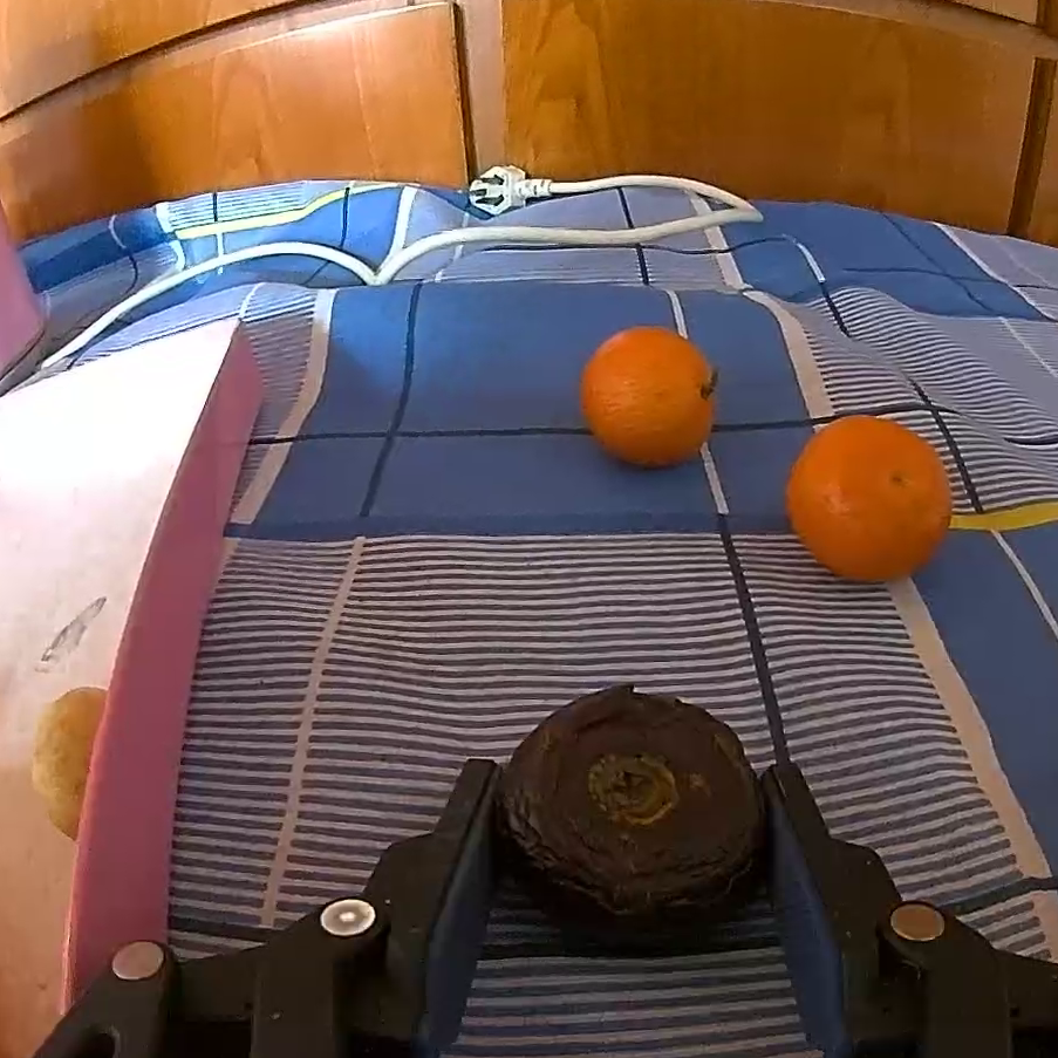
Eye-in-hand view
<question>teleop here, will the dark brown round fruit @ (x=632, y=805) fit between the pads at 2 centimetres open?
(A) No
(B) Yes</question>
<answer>A</answer>
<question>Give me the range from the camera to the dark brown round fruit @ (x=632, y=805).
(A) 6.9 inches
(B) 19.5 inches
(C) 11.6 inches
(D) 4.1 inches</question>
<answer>D</answer>
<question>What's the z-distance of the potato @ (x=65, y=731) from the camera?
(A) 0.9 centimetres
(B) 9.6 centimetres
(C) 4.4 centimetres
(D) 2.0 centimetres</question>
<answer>B</answer>
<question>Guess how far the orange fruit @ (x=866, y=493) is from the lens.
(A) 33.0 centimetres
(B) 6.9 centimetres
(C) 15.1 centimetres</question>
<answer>C</answer>
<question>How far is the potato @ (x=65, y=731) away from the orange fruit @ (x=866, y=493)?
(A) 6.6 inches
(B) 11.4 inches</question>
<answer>A</answer>
